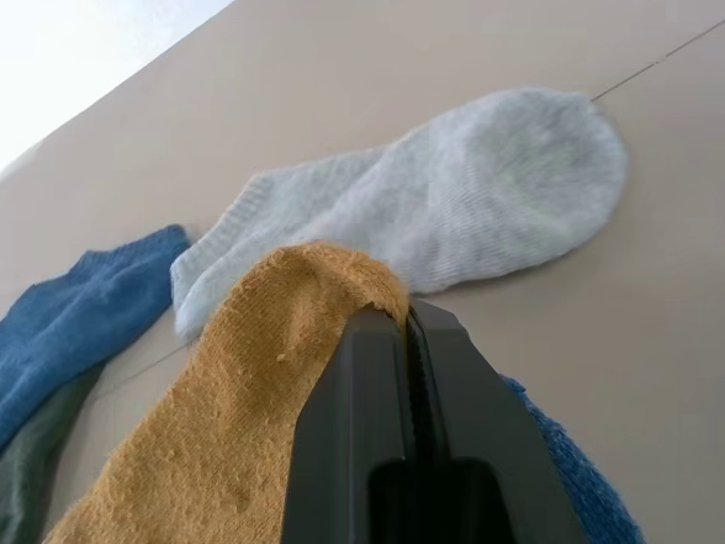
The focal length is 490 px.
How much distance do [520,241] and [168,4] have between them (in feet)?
1.88

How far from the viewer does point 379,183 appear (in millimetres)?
184

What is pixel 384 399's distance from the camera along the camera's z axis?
0.212ft

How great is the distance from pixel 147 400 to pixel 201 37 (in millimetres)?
441

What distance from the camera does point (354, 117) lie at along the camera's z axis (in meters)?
0.24

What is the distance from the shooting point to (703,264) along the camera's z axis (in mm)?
121

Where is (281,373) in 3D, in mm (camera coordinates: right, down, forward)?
(-19, 23, 111)

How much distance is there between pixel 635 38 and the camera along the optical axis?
0.594 ft

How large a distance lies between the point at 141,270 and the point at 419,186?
14.2 centimetres

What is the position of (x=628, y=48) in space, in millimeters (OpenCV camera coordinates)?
(97, -82, 180)

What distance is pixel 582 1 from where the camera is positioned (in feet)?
0.69

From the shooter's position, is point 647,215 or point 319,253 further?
point 647,215

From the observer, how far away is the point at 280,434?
0.362ft

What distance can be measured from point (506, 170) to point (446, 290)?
40 mm

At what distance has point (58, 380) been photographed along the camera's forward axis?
213 millimetres

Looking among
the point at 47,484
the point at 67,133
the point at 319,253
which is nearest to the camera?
the point at 319,253

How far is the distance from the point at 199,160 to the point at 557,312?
25.1 cm

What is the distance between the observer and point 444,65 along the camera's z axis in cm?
23.2

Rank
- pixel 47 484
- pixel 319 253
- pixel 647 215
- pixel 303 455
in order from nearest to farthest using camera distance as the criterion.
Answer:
pixel 303 455
pixel 319 253
pixel 647 215
pixel 47 484

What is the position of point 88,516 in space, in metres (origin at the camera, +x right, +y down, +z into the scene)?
(-0.072, 0.064, 0.123)

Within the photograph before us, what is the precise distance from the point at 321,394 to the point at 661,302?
95 millimetres

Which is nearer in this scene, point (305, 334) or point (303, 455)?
point (303, 455)

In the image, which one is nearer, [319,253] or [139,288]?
[319,253]
